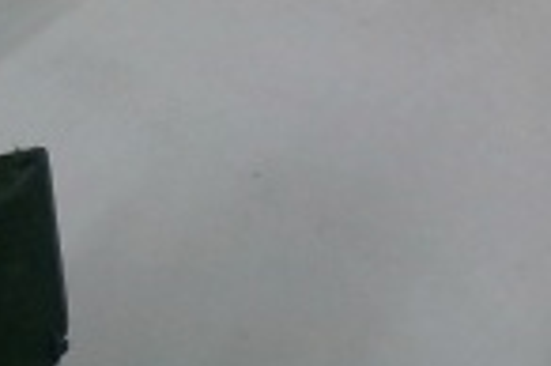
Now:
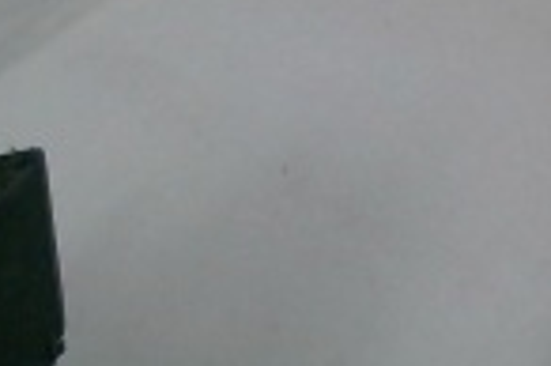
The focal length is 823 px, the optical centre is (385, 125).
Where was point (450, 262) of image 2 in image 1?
[425, 266]
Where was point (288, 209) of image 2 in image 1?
[260, 215]
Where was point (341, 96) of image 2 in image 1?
[315, 97]
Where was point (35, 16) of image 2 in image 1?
[5, 22]
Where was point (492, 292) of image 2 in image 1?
[467, 296]
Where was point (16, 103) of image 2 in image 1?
out of view
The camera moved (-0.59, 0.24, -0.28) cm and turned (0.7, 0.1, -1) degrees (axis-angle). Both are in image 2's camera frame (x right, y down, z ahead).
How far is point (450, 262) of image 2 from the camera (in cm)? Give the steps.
Same point in image 1: (425, 266)
Lens distortion: small
Without the rotation = (425, 266) rotated by (-0.7, -0.1, 1) degrees = (421, 277)
Shift in x = 421 − 450 = -29 px
Pixels from centre = 421 − 385 = 36 px
Depth = (focal length × move right − pixels from centre × move ahead) / shift = (823 × (-0.59) − 36 × (-0.28)) / (-29) = (-485.57 − (-10.08)) / (-29) = -475.49 / (-29) = 16.4 cm
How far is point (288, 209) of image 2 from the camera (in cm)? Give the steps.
Same point in image 1: (260, 215)
Lens distortion: small
Without the rotation = (260, 215) rotated by (-0.7, -0.1, 1) degrees = (257, 223)
Shift in x = 257 − 288 = -31 px
Pixels from centre = 257 − 385 = -128 px
Depth = (focal length × move right − pixels from centre × move ahead) / shift = (823 × (-0.59) − (-128) × (-0.28)) / (-31) = (-485.57 − 35.84) / (-31) = -521.41 / (-31) = 16.8 cm
